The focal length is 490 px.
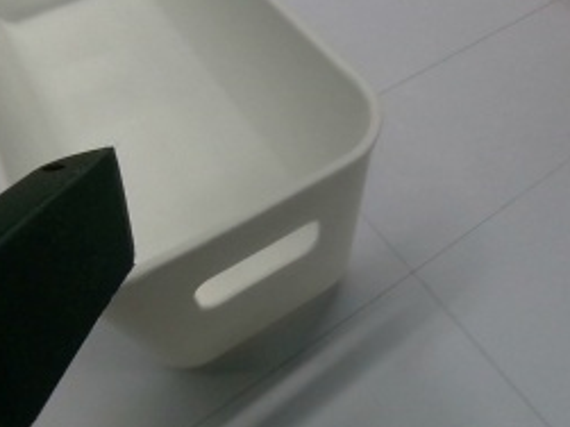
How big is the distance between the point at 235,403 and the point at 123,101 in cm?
17.1

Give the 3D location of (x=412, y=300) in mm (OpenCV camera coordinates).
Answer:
(53, 37, 202)

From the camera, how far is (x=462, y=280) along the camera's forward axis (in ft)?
0.671

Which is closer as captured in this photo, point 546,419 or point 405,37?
point 546,419

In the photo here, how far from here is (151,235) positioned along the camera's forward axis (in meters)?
0.229

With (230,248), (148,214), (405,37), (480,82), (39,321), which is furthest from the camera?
(405,37)

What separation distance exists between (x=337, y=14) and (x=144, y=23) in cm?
11.8

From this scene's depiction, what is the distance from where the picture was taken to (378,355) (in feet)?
0.628

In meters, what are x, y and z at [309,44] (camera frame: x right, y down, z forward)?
(0.008, -0.053, 0.155)

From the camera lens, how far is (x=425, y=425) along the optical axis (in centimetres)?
17.6

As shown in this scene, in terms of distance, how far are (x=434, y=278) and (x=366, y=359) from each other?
4.6 cm

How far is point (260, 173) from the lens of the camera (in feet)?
0.792

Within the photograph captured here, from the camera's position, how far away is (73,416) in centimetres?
19.1

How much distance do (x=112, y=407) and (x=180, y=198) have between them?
9.3cm

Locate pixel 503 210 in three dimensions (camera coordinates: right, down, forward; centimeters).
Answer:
(10.2, -0.2, 22.1)

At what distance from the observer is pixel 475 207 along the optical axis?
0.730 feet

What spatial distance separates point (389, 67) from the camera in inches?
10.90

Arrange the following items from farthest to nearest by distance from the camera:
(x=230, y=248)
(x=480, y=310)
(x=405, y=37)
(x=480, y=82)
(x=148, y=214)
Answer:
(x=405, y=37), (x=480, y=82), (x=148, y=214), (x=480, y=310), (x=230, y=248)

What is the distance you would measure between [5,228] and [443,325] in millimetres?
169

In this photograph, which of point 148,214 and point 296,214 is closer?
point 296,214

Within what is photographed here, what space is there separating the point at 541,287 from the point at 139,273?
167 millimetres

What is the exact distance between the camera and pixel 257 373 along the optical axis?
19.3 cm

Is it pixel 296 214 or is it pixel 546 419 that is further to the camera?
pixel 546 419
